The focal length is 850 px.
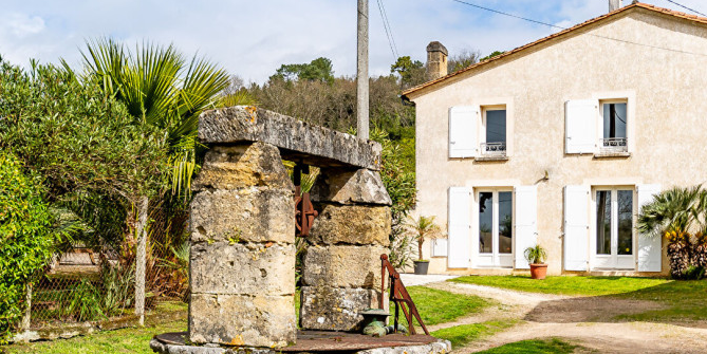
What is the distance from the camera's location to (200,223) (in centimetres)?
574

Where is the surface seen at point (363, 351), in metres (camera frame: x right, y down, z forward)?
(0.06, 1.12, 5.42)

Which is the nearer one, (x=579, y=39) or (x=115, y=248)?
(x=115, y=248)

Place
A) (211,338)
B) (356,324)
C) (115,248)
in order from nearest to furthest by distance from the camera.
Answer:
1. (211,338)
2. (356,324)
3. (115,248)

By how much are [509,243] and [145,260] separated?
39.6ft

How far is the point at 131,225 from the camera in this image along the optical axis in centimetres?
1241

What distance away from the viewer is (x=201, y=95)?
13293 millimetres

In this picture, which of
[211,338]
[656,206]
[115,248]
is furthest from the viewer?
[656,206]

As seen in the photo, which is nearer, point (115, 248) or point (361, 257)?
point (361, 257)

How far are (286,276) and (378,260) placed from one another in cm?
148

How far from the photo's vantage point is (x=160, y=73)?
12.8 meters

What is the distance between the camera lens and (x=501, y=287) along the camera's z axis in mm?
19397

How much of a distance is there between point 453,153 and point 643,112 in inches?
191

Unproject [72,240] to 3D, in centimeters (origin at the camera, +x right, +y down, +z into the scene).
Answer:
(-388, 88, 1169)

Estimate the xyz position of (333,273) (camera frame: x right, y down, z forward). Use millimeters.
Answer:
(-165, 789, 6931)

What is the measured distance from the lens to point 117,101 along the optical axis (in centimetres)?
1208

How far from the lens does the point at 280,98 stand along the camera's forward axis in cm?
4331

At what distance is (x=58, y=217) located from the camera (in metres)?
11.0

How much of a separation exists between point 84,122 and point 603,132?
14.4m

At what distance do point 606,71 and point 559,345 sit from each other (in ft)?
35.4

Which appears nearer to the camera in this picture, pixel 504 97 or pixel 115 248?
pixel 115 248

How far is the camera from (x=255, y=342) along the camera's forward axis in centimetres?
550

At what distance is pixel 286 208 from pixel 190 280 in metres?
0.84
